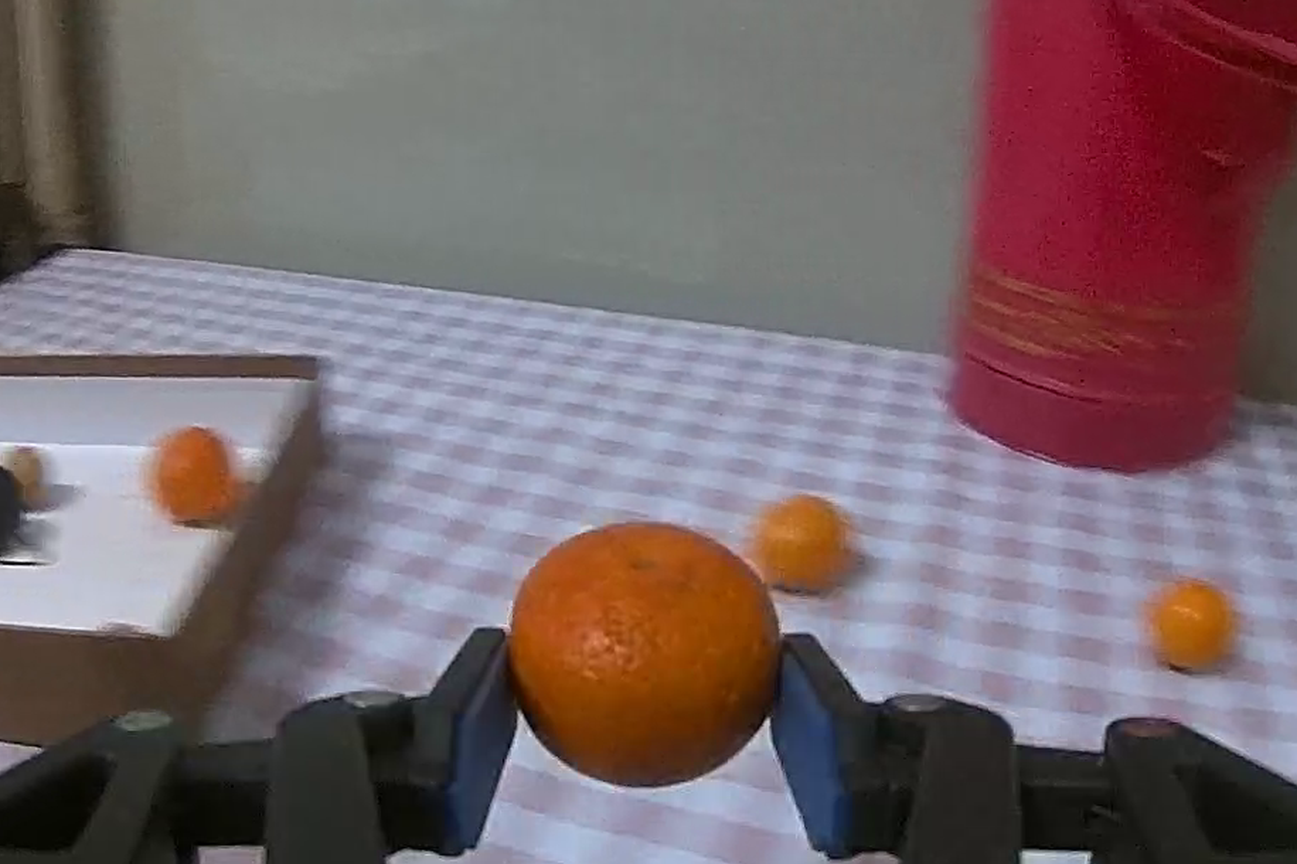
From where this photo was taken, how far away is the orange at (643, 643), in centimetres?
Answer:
Somewhere near 12.5 centimetres.
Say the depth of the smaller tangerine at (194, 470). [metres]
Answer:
Roughly 0.383 metres.
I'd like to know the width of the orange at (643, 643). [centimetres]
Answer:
That'd be about 3.4 centimetres.
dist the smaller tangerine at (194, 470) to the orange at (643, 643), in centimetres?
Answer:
Close to 31.1 centimetres.
